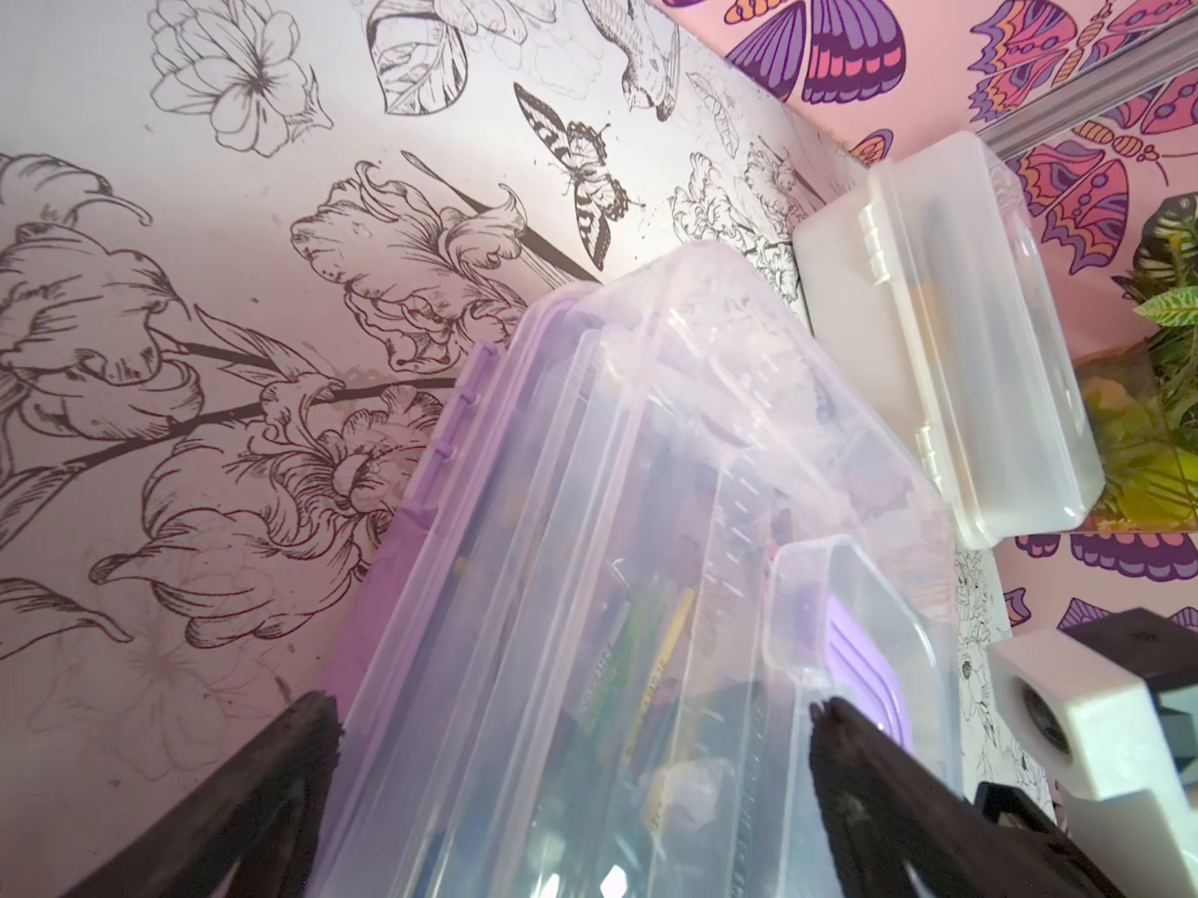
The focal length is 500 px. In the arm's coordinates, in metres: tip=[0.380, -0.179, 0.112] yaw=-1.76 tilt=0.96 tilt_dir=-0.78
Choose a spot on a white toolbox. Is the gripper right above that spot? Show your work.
White toolbox: pixel (971, 350)
Spot straight below the gripper: (393, 667)
Error right in the image ≈ 0.335 m
Error up in the image ≈ 0.168 m
Image right, in the arm's axes = (cos(yaw), sin(yaw)) = (cos(-1.76), sin(-1.76)) = (-0.188, -0.982)
Image up, in the arm's axes = (-sin(yaw), cos(yaw)) = (0.982, -0.188)
Move = error right × image right + error up × image up = 0.335 × (-0.188, -0.982) + 0.168 × (0.982, -0.188) = (0.102, -0.361) m
Target = tip + move = (0.380, -0.179) + (0.102, -0.361) = (0.482, -0.540) m
Distance to move = √(0.102² + (-0.361)²) = 0.375 m
Lined up (within 0.02 m)? 0.375 ≥ 0.02, so no
